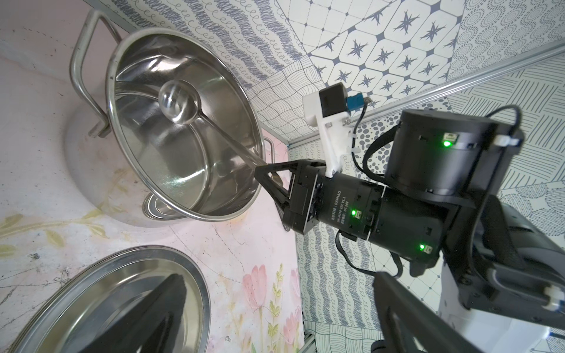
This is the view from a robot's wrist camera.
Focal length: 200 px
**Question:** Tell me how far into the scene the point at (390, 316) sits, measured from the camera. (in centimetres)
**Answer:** 8.4

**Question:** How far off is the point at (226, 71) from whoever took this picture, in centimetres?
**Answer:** 36.1

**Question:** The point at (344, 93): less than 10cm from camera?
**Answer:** No.

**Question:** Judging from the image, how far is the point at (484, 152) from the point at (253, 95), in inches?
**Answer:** 23.5

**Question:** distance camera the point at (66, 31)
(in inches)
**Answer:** 12.1

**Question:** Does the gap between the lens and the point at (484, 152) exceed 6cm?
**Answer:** Yes.

